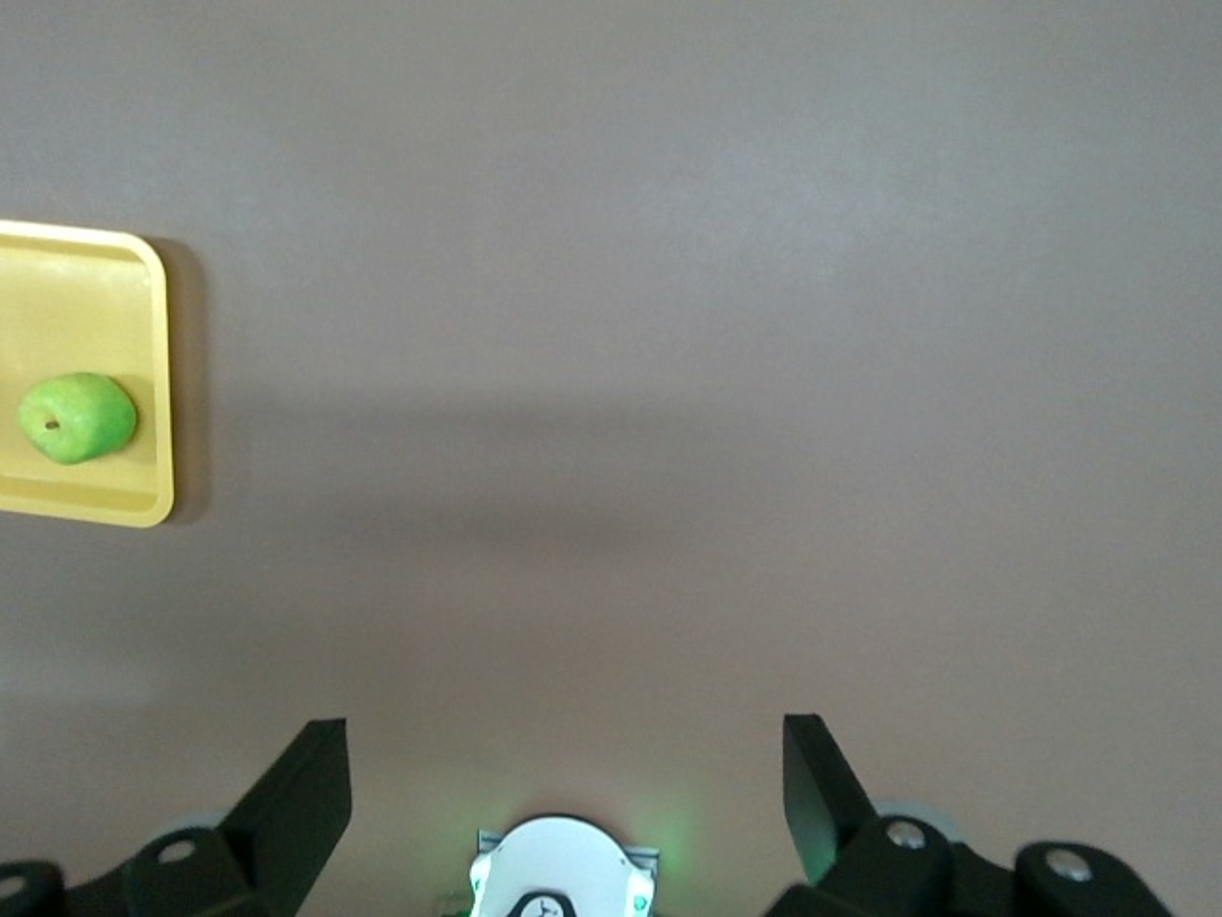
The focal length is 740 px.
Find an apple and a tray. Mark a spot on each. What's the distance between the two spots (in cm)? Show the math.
Apple: pixel (77, 415), depth ≈ 61.8 cm
Tray: pixel (84, 308), depth ≈ 66.4 cm
Offset across the image ≈ 10.3 cm
Depth offset = 66.4 - 61.8 = 4.6 cm
Distance = √(offset across the image² + depth offset²) = √(10.3² + 4.6²) = 11.3 cm
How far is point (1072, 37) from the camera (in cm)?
54.6
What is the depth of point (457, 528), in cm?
68.6
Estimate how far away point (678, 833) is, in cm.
74.3
